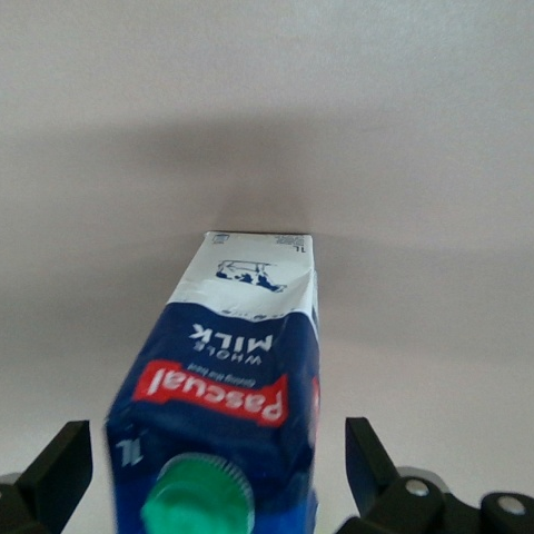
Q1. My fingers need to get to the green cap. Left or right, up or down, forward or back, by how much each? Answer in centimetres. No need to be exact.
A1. left: 0 cm, down: 1 cm, back: 3 cm

